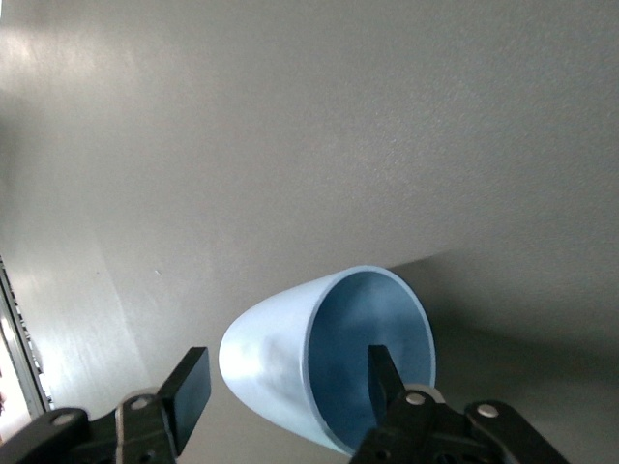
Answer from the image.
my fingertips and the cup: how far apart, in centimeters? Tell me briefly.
The gap is 3 cm.
